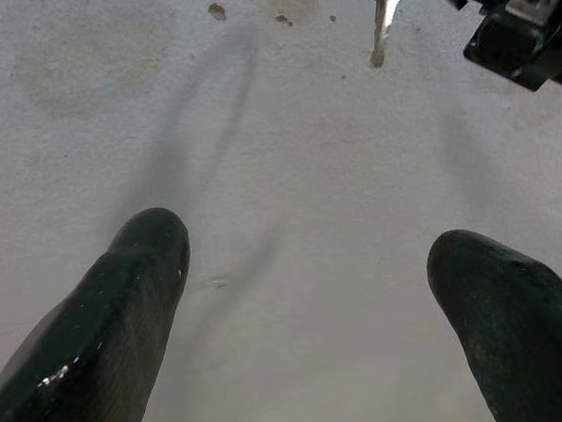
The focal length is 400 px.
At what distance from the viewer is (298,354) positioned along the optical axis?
1.214ft

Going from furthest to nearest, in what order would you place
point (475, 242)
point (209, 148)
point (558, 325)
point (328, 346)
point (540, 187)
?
point (328, 346), point (540, 187), point (209, 148), point (475, 242), point (558, 325)

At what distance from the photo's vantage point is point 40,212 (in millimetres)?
230

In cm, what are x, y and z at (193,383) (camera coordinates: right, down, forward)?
(-8.0, 15.8, 35.7)

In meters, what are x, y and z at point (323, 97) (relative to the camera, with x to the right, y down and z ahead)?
(0.025, -0.067, 0.233)

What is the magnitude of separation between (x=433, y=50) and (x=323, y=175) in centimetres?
10.0

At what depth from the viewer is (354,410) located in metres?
0.457

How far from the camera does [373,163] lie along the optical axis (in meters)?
0.268

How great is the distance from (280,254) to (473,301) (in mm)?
217

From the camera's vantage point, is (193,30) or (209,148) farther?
(209,148)

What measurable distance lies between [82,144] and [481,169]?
0.270 m

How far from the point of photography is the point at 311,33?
212 millimetres

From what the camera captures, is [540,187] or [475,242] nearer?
[475,242]

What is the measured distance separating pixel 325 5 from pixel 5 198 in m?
0.205

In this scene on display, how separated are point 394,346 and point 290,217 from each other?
21.0cm

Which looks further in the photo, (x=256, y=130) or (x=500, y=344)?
(x=256, y=130)

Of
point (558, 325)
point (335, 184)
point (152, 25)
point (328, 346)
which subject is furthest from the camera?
point (328, 346)

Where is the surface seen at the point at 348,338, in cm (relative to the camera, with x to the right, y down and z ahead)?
(6.5, 12.2, 37.3)

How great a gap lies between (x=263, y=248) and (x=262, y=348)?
0.117m

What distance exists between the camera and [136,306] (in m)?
0.067

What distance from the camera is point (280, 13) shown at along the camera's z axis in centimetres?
20.3

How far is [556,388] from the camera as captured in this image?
60 mm

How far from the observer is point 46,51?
187 millimetres
